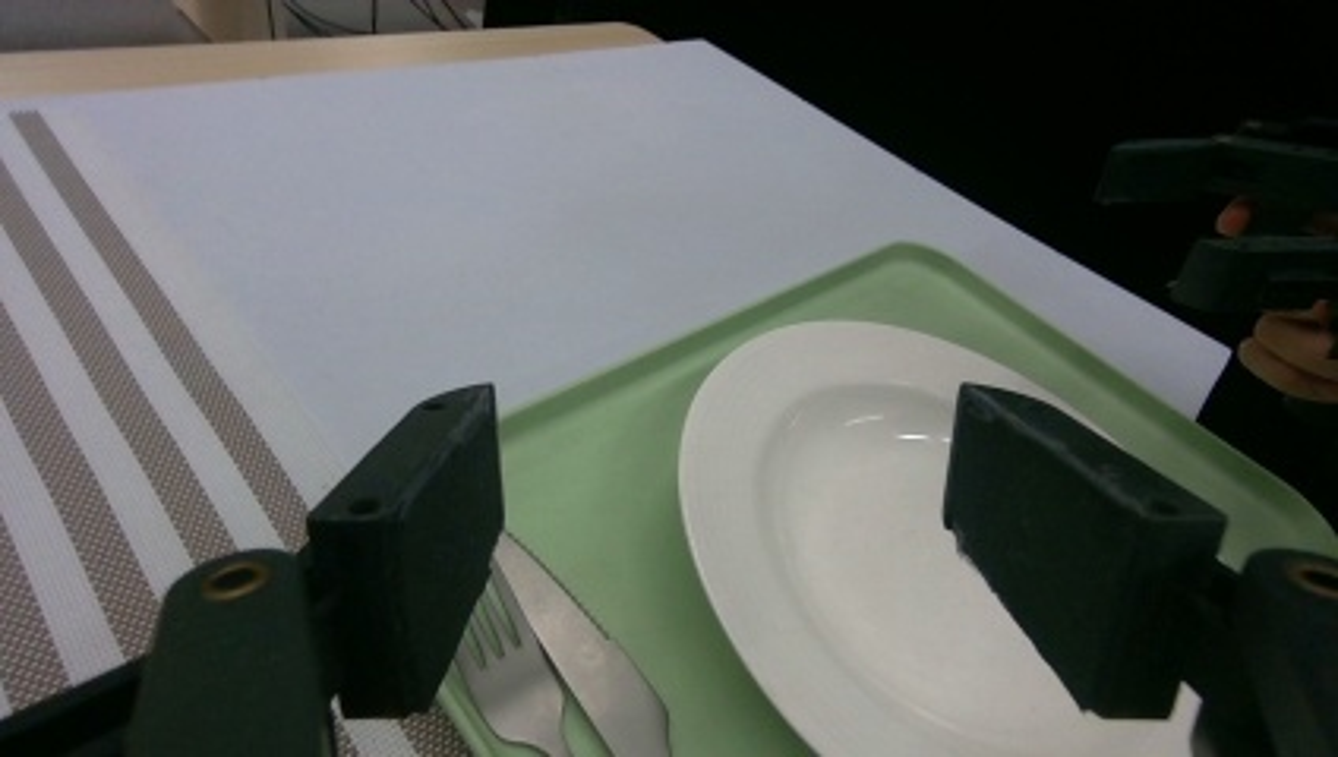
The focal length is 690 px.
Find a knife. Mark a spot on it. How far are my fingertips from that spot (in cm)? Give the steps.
Where the fingertips would meet: at (727, 424), depth ≈ 11.4 cm
Knife: at (616, 695), depth ≈ 20.2 cm
Forward = object depth - fingertip depth = 20.2 - 11.4 = 8.8 cm
Right of the fingertips ≈ -2.5 cm
Down from the fingertips ≈ 8.6 cm
Total distance = √(forward² + right² + down²) = √(8.8² + (-2.5)² + 8.6²) = 12.6 cm
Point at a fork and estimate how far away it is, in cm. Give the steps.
Location: (503, 667)
Opposite edges: (472, 690), (542, 653)
Apparent span = √((542 - 472)² + (690 - 653)²) = 79 px
Physical span ≈ 2.2 cm
Depth = focal length × physical span / apparent span = 690 × 2.2 / 79 = 19.2 cm
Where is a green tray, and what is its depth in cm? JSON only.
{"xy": [591, 440], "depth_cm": 26.9}
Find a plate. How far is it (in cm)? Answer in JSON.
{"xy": [897, 670], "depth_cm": 23.0}
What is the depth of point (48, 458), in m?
0.21
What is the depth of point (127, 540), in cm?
20.2
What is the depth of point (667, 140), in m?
0.49
